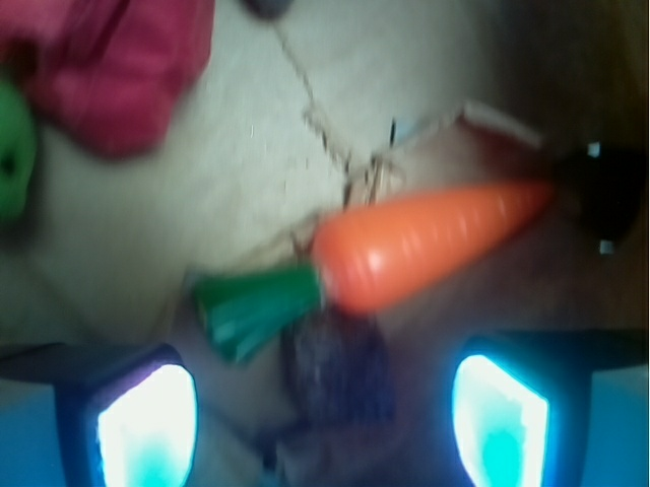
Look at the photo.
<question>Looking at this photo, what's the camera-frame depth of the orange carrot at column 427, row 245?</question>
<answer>9.2 cm.</answer>
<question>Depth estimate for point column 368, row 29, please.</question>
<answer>10.1 cm.</answer>
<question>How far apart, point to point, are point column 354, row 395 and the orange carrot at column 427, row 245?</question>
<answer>4.7 cm.</answer>
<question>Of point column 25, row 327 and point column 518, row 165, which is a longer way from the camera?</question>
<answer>Point column 518, row 165.</answer>
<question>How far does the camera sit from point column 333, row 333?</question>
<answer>9.0 cm.</answer>
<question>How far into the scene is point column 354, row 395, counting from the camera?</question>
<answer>9.4 cm.</answer>
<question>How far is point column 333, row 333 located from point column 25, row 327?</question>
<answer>7.9 cm.</answer>
